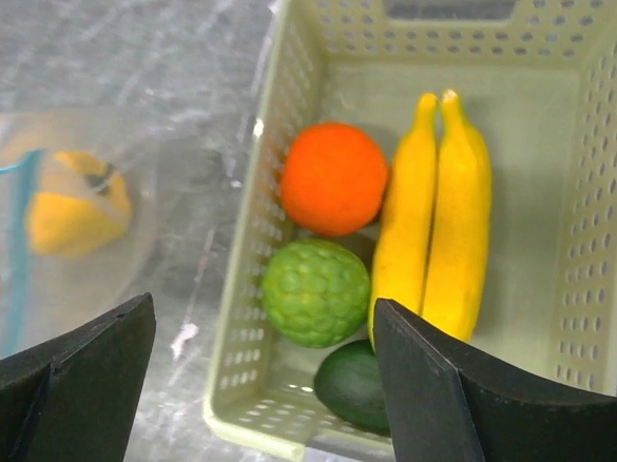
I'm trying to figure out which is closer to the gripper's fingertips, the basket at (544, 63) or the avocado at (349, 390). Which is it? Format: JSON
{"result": "avocado"}

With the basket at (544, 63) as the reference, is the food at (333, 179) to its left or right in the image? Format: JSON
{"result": "left"}

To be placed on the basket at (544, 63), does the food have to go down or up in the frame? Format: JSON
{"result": "up"}

